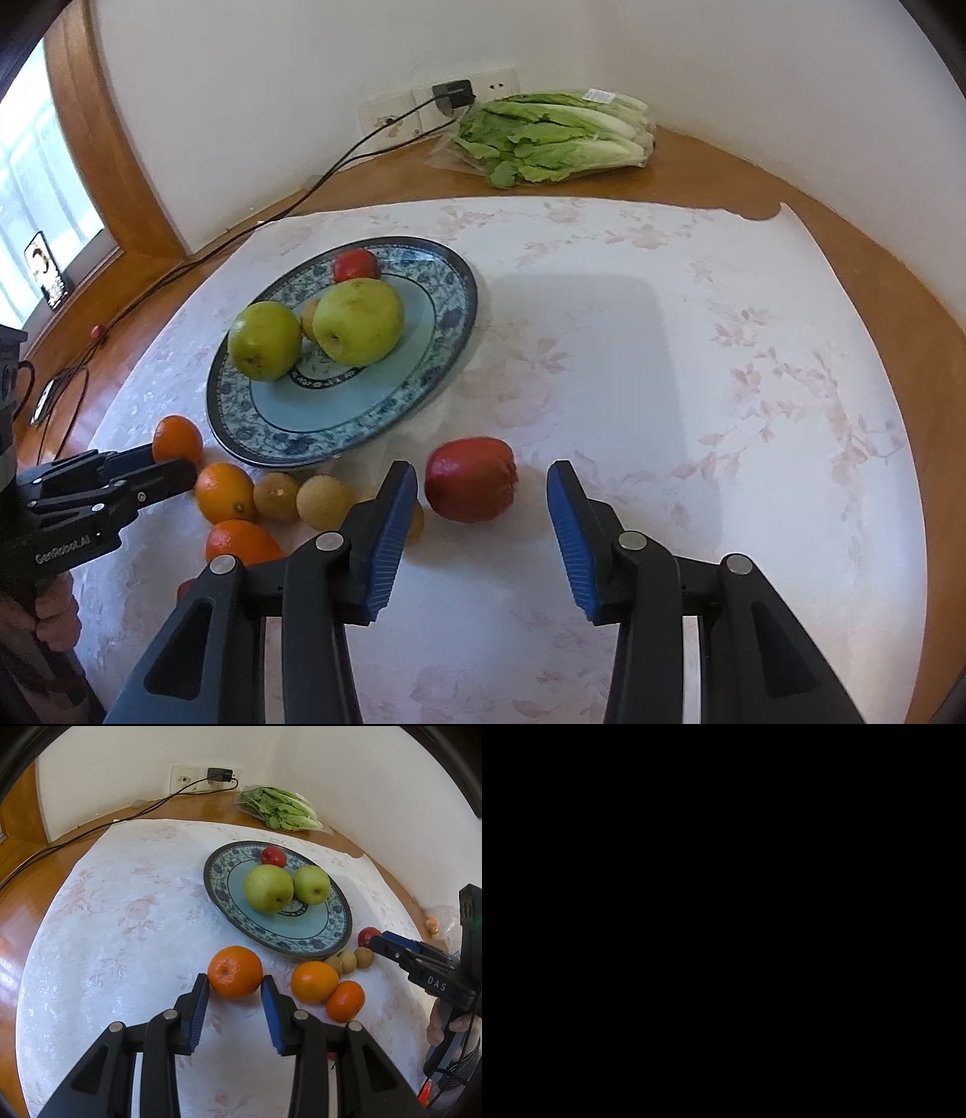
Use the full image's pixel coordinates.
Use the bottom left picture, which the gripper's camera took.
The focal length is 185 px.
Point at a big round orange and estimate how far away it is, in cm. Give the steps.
Position in the image: (235, 972)
Endpoints: (210, 982), (260, 962)
Apparent size = sqrt((260 - 210)**2 + (982 - 962)**2) = 54 px
Actual size ~ 3.4 cm
Depth = focal length * actual size / apparent size = 185 * 3.4 / 54 = 11.6 cm
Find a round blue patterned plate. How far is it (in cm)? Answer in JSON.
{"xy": [304, 941], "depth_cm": 16.3}
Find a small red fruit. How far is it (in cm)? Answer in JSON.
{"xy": [273, 856], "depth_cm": 20.1}
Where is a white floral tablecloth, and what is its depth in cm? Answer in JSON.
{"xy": [120, 922], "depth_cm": 14.1}
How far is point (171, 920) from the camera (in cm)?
15.4
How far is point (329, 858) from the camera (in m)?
0.307
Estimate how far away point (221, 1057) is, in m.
0.101
